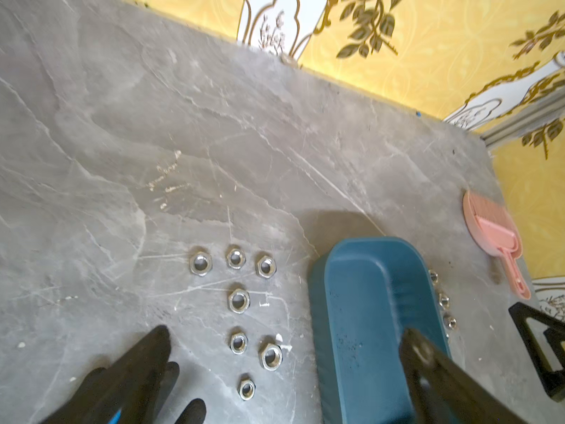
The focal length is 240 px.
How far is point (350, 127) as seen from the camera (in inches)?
17.73

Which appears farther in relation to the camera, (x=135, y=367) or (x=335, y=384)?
(x=335, y=384)

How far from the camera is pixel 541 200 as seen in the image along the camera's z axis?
1.919ft

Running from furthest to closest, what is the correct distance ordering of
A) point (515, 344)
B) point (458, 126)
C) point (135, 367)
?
point (458, 126)
point (515, 344)
point (135, 367)

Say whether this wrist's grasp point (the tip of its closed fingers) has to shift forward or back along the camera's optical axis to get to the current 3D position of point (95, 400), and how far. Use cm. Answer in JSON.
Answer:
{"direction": "back", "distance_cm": 3.3}

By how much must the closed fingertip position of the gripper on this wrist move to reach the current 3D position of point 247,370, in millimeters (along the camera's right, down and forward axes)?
(-38, 115, 167)

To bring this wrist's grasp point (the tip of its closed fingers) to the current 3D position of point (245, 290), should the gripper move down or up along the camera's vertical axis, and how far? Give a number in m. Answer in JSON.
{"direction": "down", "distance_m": 0.041}

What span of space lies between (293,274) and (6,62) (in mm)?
406

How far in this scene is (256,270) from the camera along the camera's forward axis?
0.296m

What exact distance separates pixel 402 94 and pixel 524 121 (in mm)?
352

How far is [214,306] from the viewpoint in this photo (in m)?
0.270

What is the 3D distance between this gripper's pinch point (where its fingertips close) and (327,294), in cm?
17.3

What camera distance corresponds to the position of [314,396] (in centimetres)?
28.3

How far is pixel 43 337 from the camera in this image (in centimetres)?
20.9

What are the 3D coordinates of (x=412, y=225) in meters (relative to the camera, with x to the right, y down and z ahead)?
(0.239, 0.023, 0.435)

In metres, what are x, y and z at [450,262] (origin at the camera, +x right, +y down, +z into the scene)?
(0.313, 0.087, 0.444)

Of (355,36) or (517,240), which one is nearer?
(355,36)

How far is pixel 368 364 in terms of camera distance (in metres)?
0.316

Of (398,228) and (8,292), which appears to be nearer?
(8,292)

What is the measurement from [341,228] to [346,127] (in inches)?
7.56

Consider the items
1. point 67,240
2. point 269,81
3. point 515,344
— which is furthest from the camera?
point 515,344

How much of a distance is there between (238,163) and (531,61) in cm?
63.1

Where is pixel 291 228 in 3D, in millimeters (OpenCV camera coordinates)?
(14, 21, 338)

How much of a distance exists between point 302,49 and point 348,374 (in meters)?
0.505

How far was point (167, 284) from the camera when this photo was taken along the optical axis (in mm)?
258

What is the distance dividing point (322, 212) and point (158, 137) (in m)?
0.248

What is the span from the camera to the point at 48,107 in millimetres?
262
